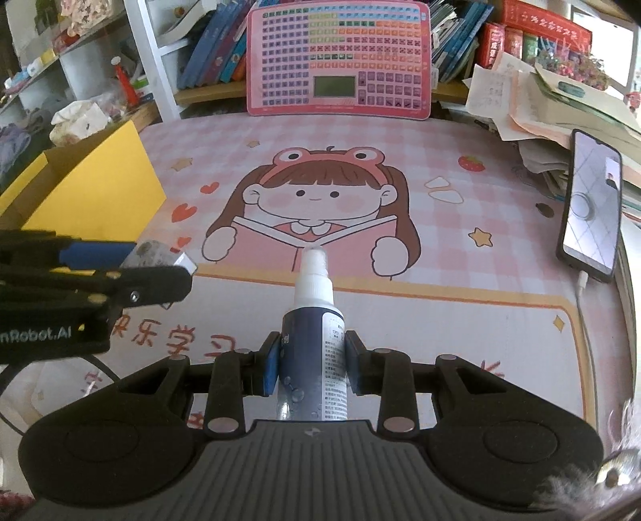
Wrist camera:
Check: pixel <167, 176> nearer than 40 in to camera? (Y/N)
Y.
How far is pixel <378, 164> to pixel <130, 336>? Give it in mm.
About 324 mm.
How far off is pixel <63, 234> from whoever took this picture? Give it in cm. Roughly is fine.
About 20 cm.
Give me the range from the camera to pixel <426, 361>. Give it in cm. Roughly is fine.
About 19 cm.
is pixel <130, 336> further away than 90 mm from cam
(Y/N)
Y.
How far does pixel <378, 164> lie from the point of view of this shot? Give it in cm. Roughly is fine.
About 34 cm.
